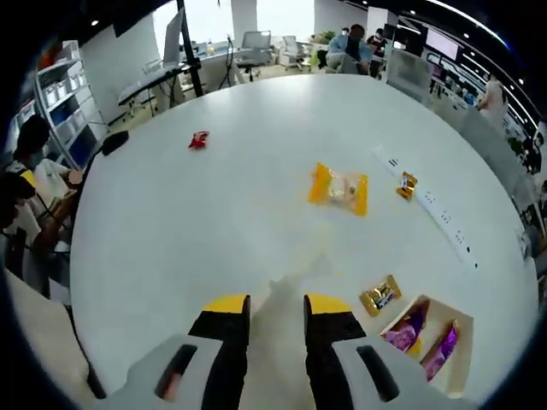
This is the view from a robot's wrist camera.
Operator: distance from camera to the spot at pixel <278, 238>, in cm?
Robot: 18.1 cm
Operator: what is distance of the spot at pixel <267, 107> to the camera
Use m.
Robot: 0.348 m
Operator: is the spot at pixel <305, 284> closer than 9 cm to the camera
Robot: no
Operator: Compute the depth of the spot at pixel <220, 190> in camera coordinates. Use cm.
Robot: 21.8 cm
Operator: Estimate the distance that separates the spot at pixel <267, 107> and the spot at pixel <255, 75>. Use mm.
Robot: 3492 mm
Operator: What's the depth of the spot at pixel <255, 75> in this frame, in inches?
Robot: 110.6 in
